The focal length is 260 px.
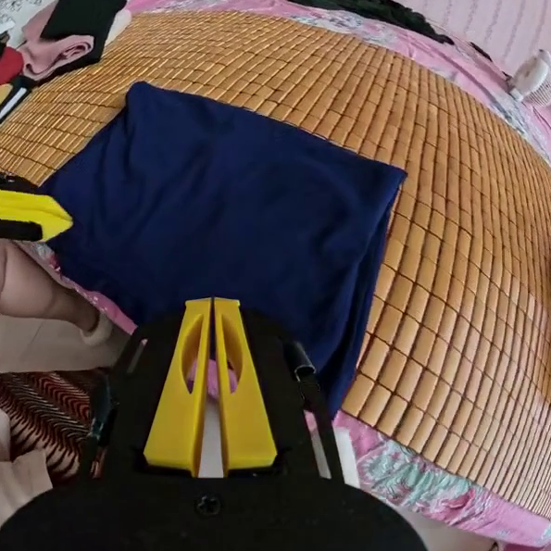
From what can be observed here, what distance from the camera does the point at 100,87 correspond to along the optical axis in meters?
0.412

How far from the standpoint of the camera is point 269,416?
0.216ft

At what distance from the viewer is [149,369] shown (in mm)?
72

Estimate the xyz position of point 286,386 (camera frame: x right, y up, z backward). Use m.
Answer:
(0.004, -0.034, -0.076)

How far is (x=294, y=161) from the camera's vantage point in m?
0.341

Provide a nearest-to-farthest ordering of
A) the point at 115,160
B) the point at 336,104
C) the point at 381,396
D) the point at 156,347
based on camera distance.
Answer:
the point at 156,347 < the point at 381,396 < the point at 115,160 < the point at 336,104

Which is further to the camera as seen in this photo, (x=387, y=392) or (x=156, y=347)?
(x=387, y=392)

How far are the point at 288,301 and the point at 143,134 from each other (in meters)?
0.332

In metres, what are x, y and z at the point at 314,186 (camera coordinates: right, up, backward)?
(0.052, 0.112, -0.326)

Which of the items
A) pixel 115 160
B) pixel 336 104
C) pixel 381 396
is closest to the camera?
pixel 381 396

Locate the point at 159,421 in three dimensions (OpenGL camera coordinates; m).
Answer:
(-0.029, -0.039, -0.057)

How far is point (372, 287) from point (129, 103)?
478 millimetres

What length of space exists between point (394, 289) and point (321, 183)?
15.6 cm

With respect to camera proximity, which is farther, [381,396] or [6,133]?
[6,133]

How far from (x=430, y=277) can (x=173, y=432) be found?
34.4cm

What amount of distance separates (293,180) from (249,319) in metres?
0.267

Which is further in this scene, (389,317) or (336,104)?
(336,104)

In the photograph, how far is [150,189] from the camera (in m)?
0.306

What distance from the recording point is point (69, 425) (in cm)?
26.1

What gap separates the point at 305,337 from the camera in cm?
25.6

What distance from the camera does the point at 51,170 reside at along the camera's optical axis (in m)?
0.318

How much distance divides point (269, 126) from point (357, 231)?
207 mm

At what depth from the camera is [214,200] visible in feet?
1.010
